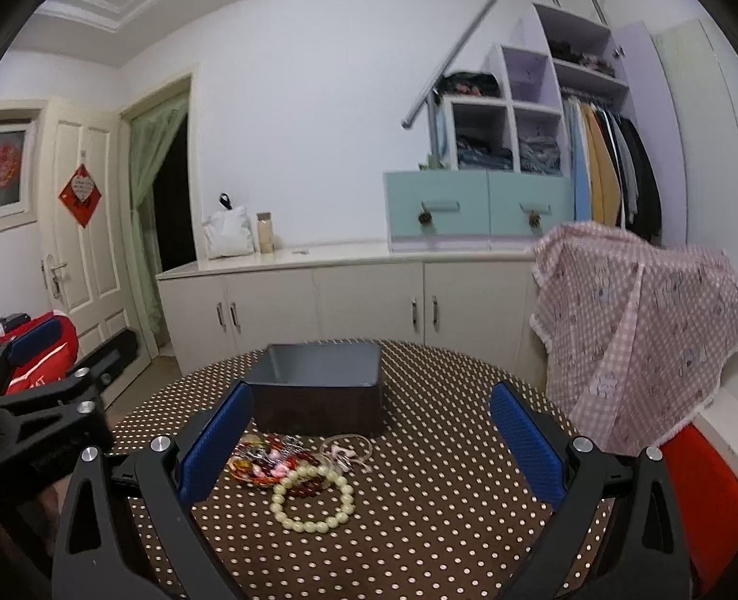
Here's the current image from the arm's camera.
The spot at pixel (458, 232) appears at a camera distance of 99.9 cm.
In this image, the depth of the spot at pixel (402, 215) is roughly 99.7 cm.
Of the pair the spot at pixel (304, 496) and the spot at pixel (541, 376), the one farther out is the spot at pixel (541, 376).
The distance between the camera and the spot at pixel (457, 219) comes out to 98.3 cm.
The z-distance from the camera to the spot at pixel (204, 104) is 125.4 cm.
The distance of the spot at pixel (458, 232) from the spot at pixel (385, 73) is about 90.1 cm.
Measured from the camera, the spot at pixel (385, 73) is 113.4 cm away.
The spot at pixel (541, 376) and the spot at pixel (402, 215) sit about 82.0 cm from each other.
